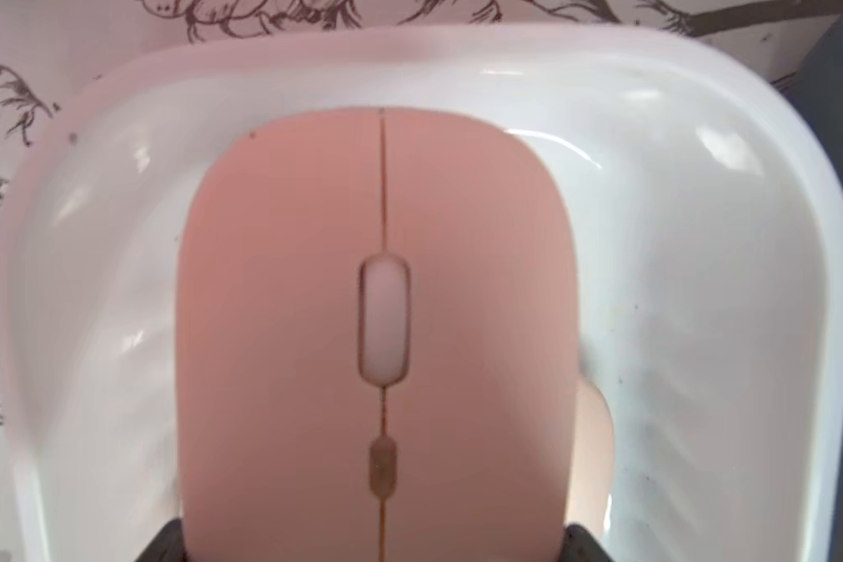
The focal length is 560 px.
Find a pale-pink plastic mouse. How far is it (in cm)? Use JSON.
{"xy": [378, 324], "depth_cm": 7.7}
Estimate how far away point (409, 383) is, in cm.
7.8
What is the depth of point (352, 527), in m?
0.08
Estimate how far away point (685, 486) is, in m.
0.15
